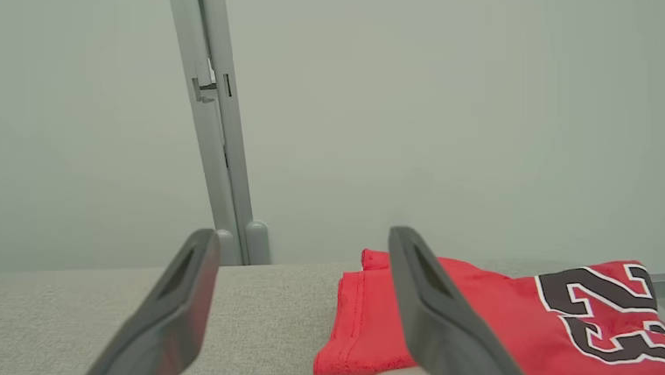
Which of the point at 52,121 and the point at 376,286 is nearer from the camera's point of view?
the point at 376,286

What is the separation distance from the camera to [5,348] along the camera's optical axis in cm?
31.3

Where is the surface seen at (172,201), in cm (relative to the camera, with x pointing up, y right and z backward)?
(-2.4, -26.7, -70.7)

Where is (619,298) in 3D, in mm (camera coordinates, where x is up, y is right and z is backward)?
(-70, 180, -282)

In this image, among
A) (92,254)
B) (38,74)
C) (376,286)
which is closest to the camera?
(376,286)

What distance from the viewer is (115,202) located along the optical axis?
2.297ft

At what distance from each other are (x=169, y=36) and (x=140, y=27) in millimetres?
42

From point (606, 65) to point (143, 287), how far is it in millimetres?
698

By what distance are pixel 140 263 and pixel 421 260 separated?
0.76m

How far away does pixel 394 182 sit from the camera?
725 millimetres

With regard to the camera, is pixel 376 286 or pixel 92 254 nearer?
pixel 376 286

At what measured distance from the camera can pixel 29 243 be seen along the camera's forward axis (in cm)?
72.0

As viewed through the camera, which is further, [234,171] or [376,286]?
[234,171]

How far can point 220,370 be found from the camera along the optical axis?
0.30 meters

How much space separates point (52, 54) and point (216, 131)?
262mm

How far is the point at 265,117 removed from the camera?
667mm

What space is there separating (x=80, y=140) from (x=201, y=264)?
0.68 meters

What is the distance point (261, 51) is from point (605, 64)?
0.50m

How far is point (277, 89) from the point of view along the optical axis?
65.1 cm

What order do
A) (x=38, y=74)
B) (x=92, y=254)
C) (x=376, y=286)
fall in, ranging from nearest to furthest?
(x=376, y=286) → (x=38, y=74) → (x=92, y=254)

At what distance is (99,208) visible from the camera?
0.70 m

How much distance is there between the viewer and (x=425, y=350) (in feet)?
0.27

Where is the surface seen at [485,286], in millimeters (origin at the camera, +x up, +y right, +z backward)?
(-68, 106, -308)
